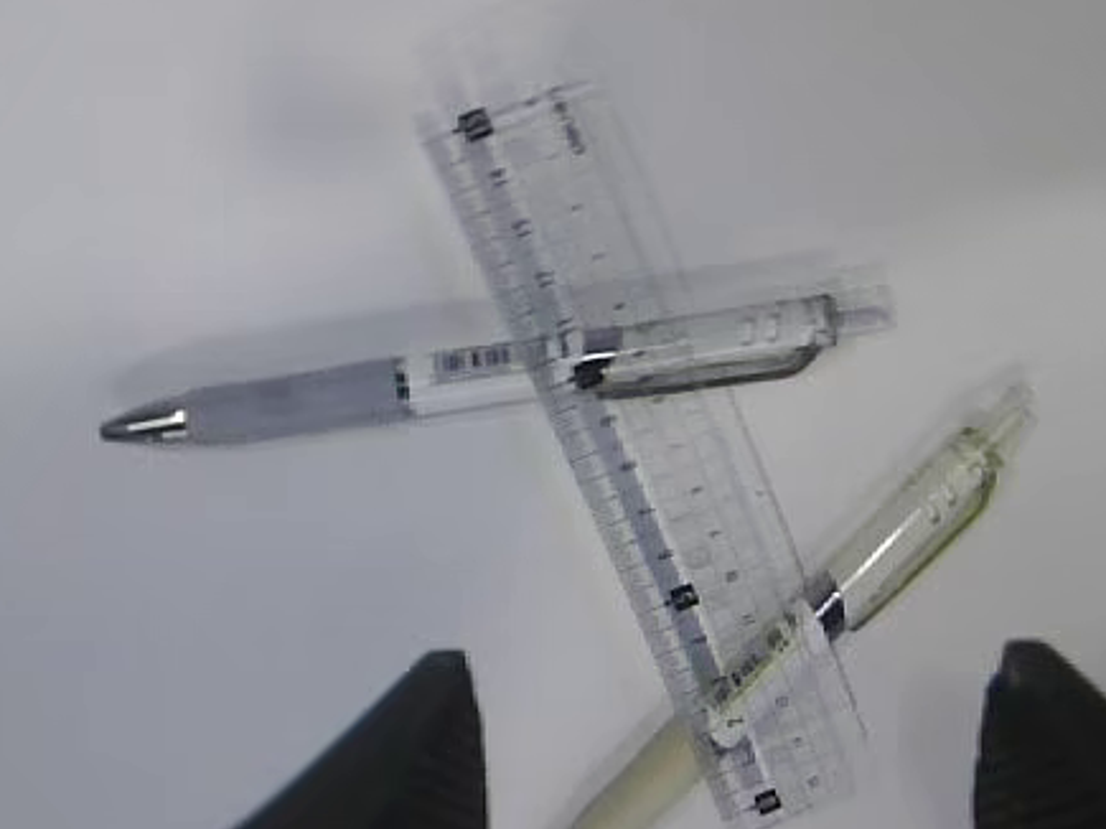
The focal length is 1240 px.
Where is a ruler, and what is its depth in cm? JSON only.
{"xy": [550, 202], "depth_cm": 24.0}
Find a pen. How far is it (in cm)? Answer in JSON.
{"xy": [947, 492], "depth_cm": 25.8}
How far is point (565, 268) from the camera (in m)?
0.242
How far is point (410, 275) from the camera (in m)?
0.240
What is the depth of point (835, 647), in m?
0.270
